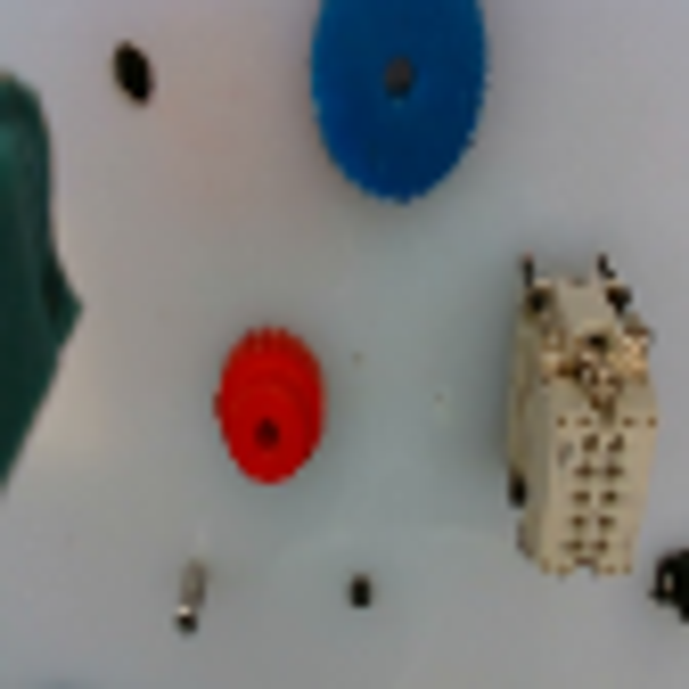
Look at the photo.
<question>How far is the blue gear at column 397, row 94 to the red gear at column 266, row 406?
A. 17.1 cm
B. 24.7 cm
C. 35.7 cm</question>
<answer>A. 17.1 cm</answer>
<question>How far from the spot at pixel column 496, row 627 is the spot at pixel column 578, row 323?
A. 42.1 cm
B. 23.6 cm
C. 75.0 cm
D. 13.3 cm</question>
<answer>B. 23.6 cm</answer>
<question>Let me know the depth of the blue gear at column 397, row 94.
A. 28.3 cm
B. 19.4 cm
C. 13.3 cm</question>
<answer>A. 28.3 cm</answer>
